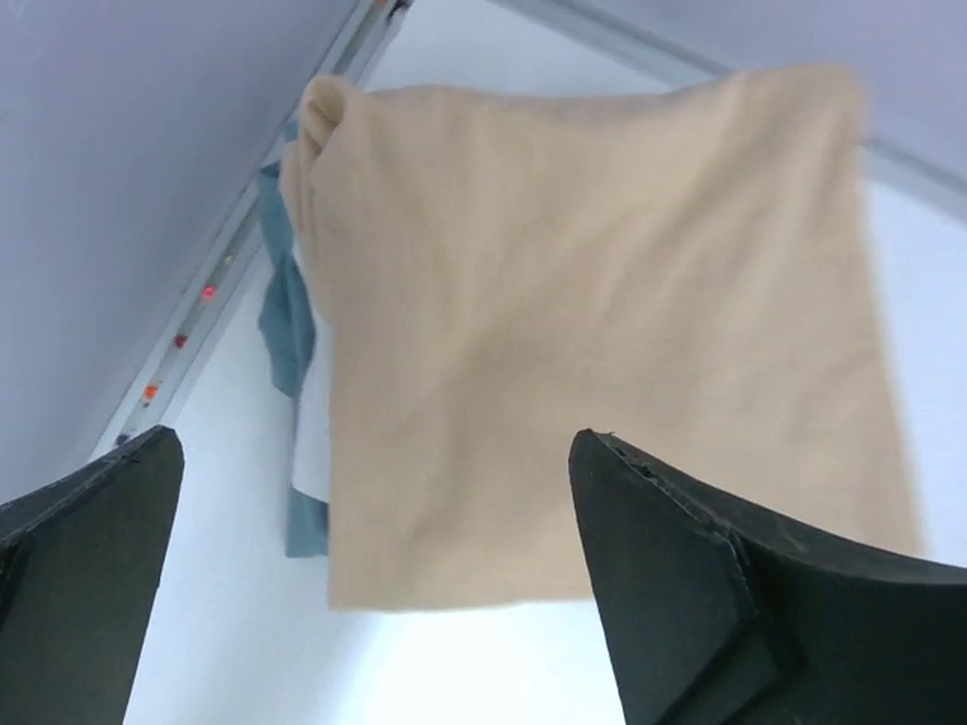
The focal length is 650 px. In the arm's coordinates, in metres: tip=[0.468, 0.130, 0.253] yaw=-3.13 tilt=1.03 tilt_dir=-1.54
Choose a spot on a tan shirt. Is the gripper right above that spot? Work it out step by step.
Tan shirt: pixel (605, 334)
Where the gripper would land: (395, 453)
Error right in the image ≈ 0.089 m
Error up in the image ≈ 0.050 m
Image right, in the arm's axes = (cos(yaw), sin(yaw)) = (cos(-3.13), sin(-3.13)) = (-1.000, -0.012)
Image up, in the arm's axes = (-sin(yaw), cos(yaw)) = (0.012, -1.000)
Move = error right × image right + error up × image up = 0.089 × (-1.000, -0.012) + 0.050 × (0.012, -1.000) = (-0.088, -0.051) m
New position = tip + move = (0.468, 0.130) + (-0.088, -0.051) = (0.380, 0.079) m
Distance to move = √((-0.088)² + (-0.051)²) = 0.102 m
Lined up (within 0.02 m)? 0.102 ≥ 0.02, so no
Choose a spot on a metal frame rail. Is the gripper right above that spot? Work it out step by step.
Metal frame rail: pixel (250, 228)
Where the gripper would land: (395, 453)
Error right in the image ≈ -0.097 m
Error up in the image ≈ 0.147 m
Image right, in the arm's axes = (cos(yaw), sin(yaw)) = (cos(-3.13), sin(-3.13)) = (-1.000, -0.012)
Image up, in the arm's axes = (-sin(yaw), cos(yaw)) = (0.012, -1.000)
Move = error right × image right + error up × image up = -0.097 × (-1.000, -0.012) + 0.147 × (0.012, -1.000) = (0.099, -0.146) m
New position = tip + move = (0.468, 0.130) + (0.099, -0.146) = (0.567, -0.016) m
Distance to move = √(0.099² + (-0.146)²) = 0.176 m
Lined up (within 0.02 m)? 0.176 ≥ 0.02, so no
